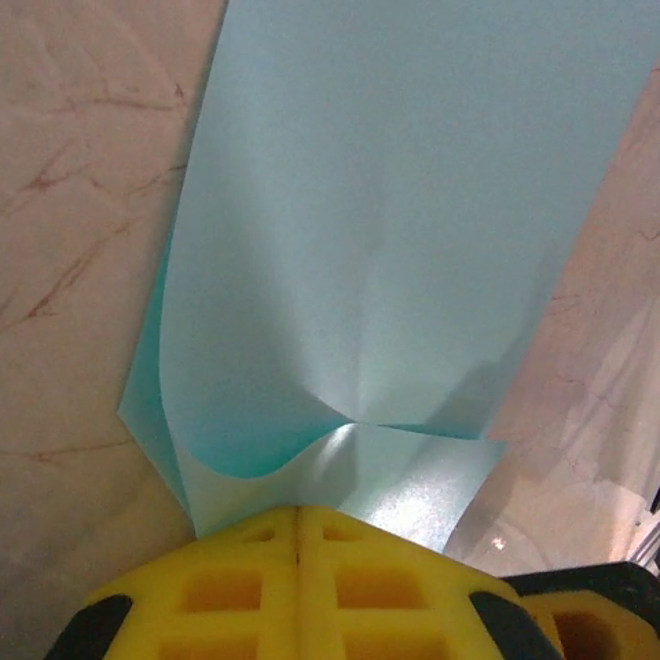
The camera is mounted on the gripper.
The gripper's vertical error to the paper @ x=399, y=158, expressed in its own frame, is 60 mm up.
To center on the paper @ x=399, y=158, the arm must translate right.
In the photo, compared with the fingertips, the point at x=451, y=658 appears lower.
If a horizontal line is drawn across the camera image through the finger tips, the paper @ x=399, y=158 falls above it.
